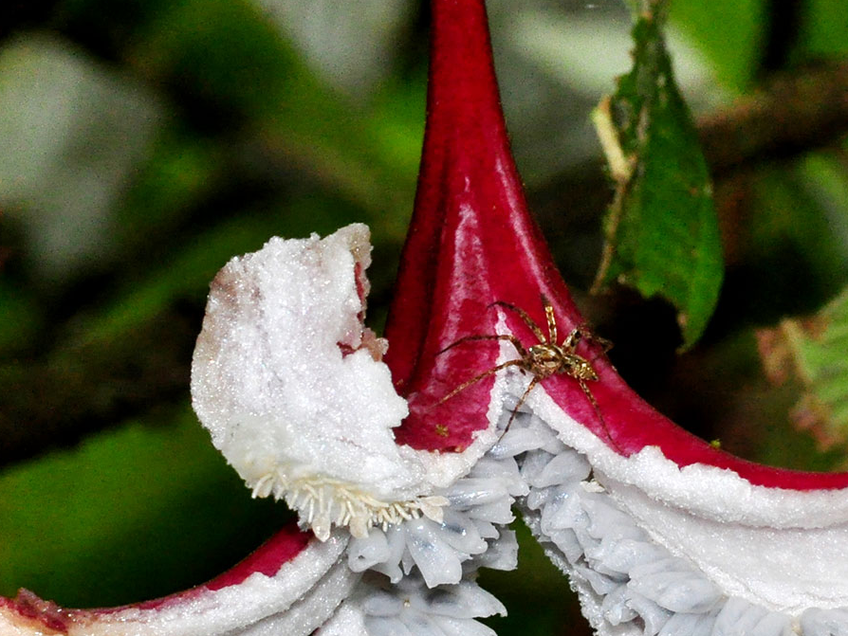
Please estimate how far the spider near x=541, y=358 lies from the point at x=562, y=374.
Approx. 3 mm.
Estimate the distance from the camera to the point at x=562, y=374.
Approx. 216 mm.
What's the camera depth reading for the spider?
Approx. 215 mm.
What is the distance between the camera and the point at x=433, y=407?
Approx. 213 mm.
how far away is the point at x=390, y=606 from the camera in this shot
Approx. 220 mm.
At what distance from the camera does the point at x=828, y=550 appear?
Approx. 214 mm.
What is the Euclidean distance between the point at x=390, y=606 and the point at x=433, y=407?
Approx. 21 mm.
